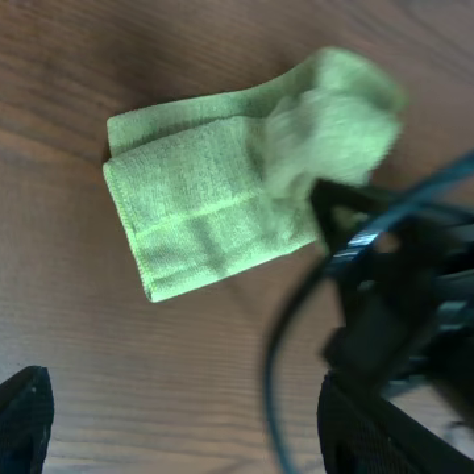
To grasp the green cloth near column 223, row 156, the jaws have to slide right.
In the gripper's forward direction, the gap from the tips to the green cloth measures 234 mm.
